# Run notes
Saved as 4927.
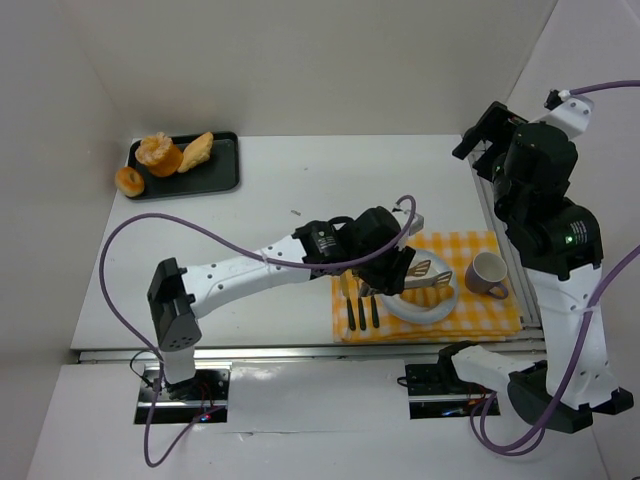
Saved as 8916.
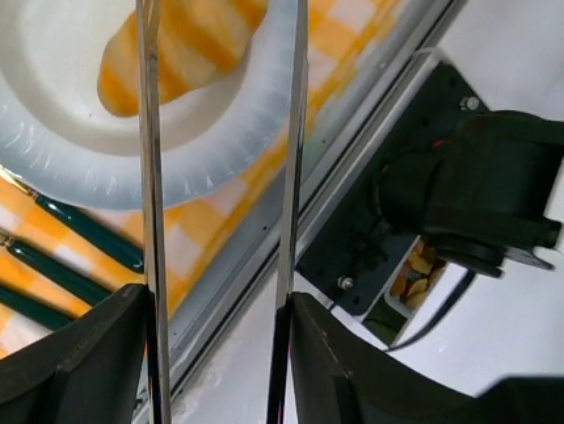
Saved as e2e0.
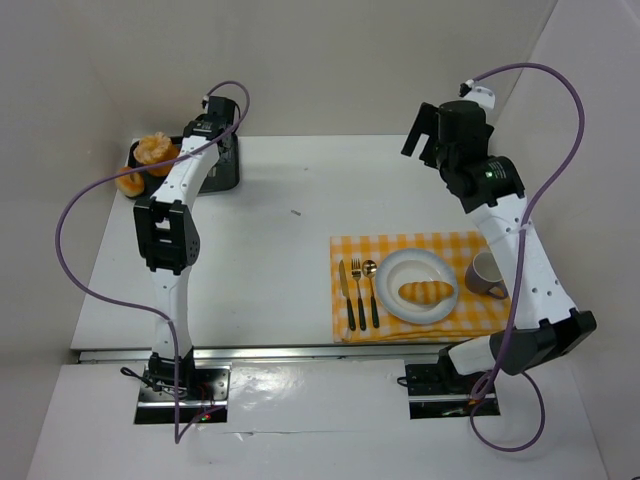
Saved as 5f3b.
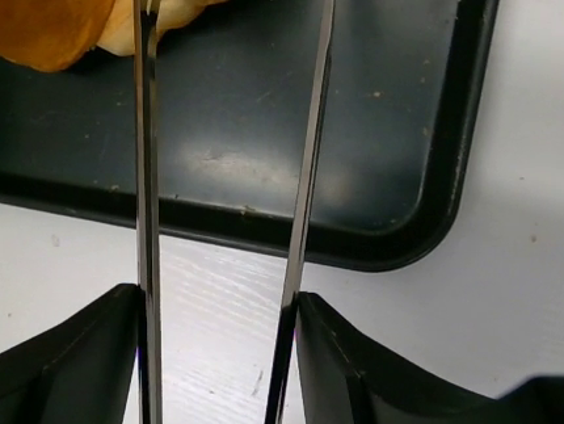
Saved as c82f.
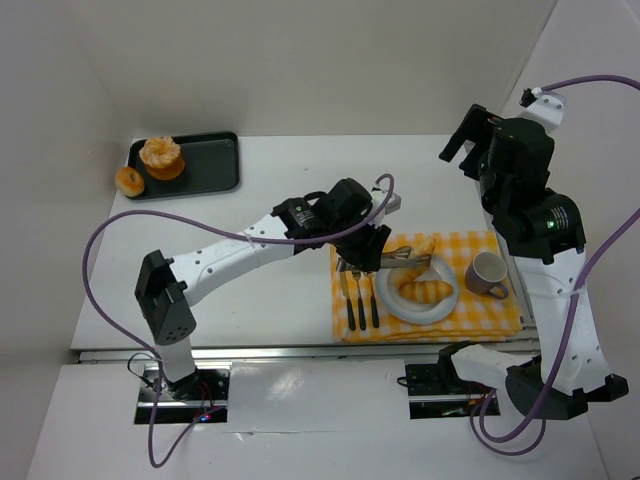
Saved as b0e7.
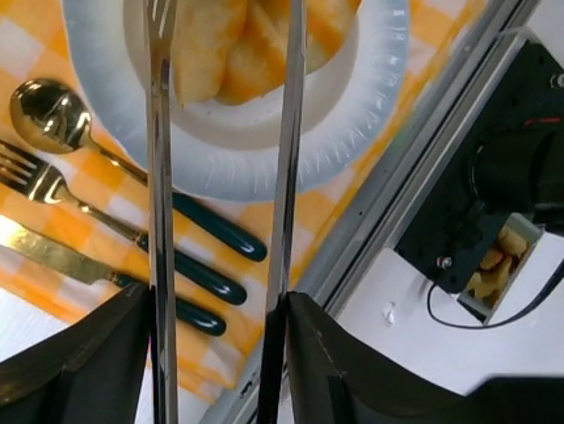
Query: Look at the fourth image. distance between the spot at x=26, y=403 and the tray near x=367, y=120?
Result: ~8.7 inches
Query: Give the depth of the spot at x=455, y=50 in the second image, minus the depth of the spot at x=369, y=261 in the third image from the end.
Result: 6.4 inches
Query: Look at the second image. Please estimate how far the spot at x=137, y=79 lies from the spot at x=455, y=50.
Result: ~10.3 inches
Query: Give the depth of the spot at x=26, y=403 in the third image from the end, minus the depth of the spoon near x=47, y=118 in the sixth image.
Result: -8.1 inches
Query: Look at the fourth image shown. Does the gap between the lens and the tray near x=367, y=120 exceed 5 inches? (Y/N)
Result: Y
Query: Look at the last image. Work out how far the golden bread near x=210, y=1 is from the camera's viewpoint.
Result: ~9.8 inches
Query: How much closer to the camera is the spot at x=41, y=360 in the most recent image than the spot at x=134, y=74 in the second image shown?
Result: 7.9 inches
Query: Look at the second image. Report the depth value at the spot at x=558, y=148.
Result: ~10.6 inches
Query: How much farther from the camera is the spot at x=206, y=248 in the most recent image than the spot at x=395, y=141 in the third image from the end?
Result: 3.2 inches
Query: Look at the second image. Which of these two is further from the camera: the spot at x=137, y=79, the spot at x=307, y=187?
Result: The spot at x=307, y=187
